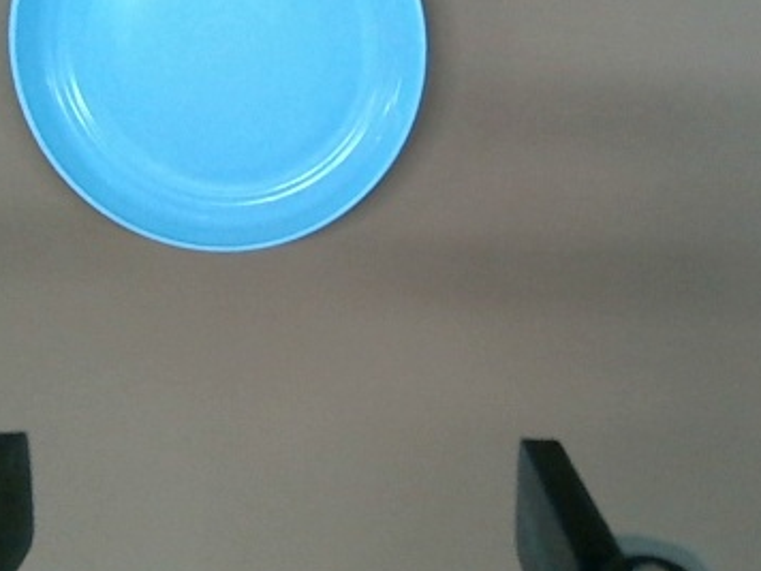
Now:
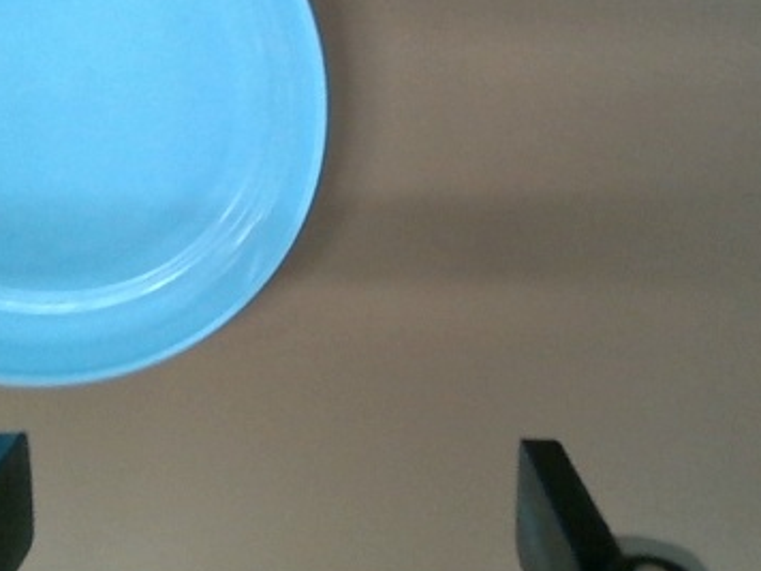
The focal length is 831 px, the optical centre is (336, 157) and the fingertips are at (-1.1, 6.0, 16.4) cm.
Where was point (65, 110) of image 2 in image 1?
[249, 66]
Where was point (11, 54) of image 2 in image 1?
[220, 26]
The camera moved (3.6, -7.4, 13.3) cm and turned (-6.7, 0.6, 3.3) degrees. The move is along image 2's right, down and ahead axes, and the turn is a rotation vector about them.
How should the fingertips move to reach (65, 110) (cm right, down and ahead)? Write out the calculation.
Same point in image 1: (249, 66)
Lens distortion: small
Corrected for the turn = (249, 66) rotated by (6.7, -0.6, -3.3) degrees = (230, -29)
Parallax in x = 230 - 65 = 165 px
Pixels from centre = 230 - 336 = -106 px
Depth = (focal length × move right - pixels from centre × move ahead) / parallax = (831 × 3.6 - (-106) × 13.3) / 165 = (2991.6 - (-1409.8)) / 165 = 4401.4 / 165 = 26.7 cm
Right of the camera = (x - centre x) × depth / focal length = (65 - 336) × 26.7 / 831 = -8.7 cm
Down from the camera = (y - centre y) × depth / focal length = (110 - 157) × 26.7 / 831 = -1.5 cm
Offset = (right, down, depth) - fingertips = (-8.7, -1.5, 26.7) - (-1.1, 6.0, 16.4) = (-7.6, -7.5, 10.3) cm
Is that point where the fingertips would close? no
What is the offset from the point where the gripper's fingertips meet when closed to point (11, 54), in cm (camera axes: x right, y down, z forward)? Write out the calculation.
Same point in image 1: (220, 26)
Lens distortion: small
Corrected for the turn = (220, 26) rotated by (6.7, -0.6, -3.3) degrees = (198, -69)
Parallax in x = 198 - 11 = 187 px
Pixels from centre = 198 - 336 = -138 px
Depth = (focal length × move right - pixels from centre × move ahead) / parallax = (831 × 3.6 - (-138) × 13.3) / 187 = (2991.6 - (-1835.4)) / 187 = 4827 / 187 = 25.8 cm
Right of the camera = (x - centre x) × depth / focal length = (11 - 336) × 25.8 / 831 = -10.1 cm
Down from the camera = (y - centre y) × depth / focal length = (54 - 157) × 25.8 / 831 = -3.2 cm
Offset = (right, down, depth) - fingertips = (-10.1, -3.2, 25.8) - (-1.1, 6.0, 16.4) = (-9.0, -9.2, 9.4) cm
Is that point where the fingertips would close? no
